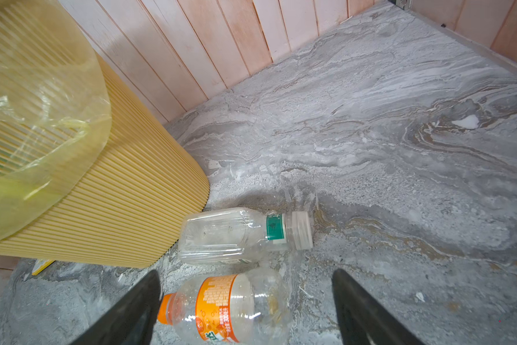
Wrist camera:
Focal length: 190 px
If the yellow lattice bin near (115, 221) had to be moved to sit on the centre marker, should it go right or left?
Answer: Right
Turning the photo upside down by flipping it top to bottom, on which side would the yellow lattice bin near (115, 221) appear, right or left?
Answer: Left
